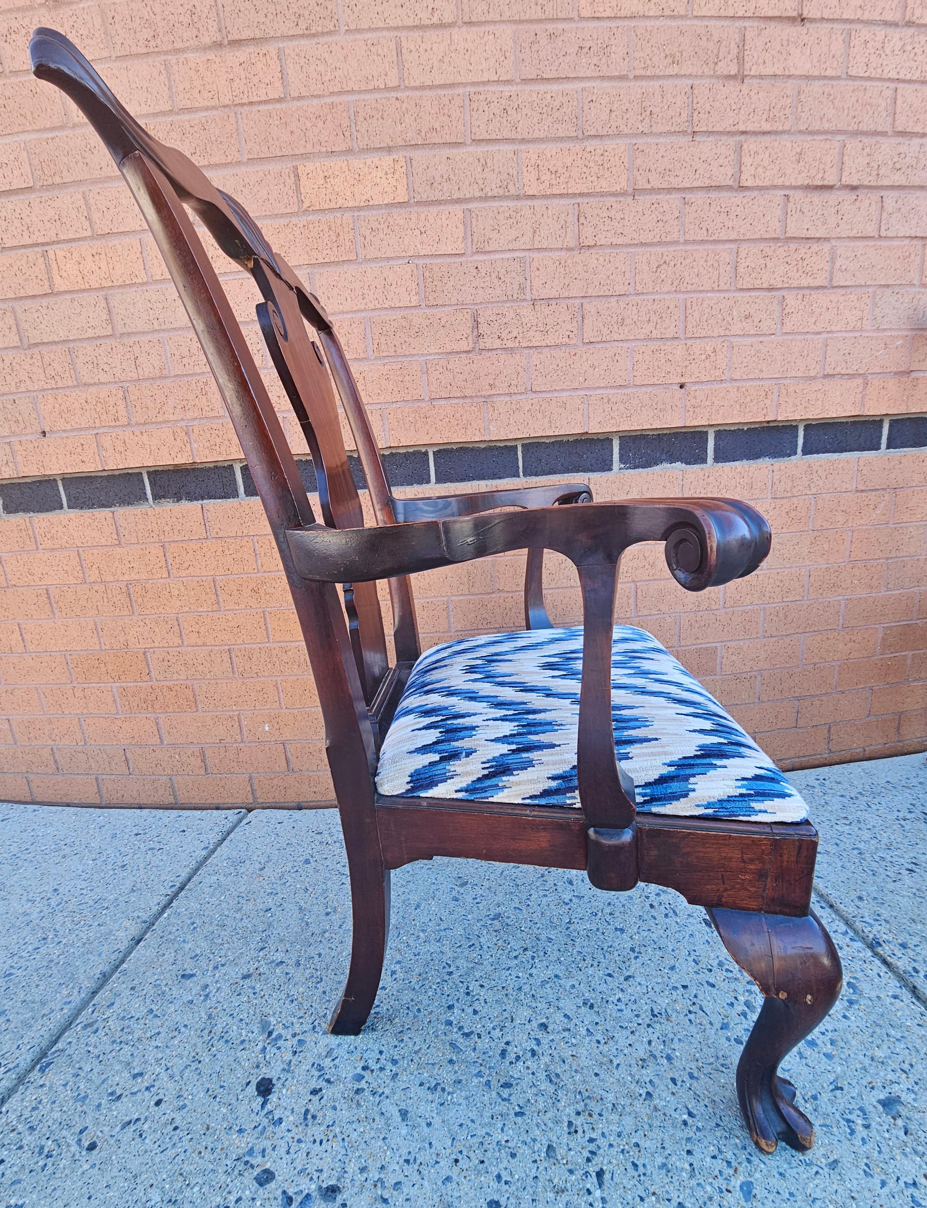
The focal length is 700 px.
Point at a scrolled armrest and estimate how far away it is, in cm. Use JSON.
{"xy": [567, 532], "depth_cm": 61.9}
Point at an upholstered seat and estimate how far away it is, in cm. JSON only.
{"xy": [537, 715], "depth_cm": 79.1}
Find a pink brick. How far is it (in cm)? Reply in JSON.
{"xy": [456, 57], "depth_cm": 112.9}
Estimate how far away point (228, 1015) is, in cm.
92.5
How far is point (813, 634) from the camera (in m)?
1.418
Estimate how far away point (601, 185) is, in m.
1.187
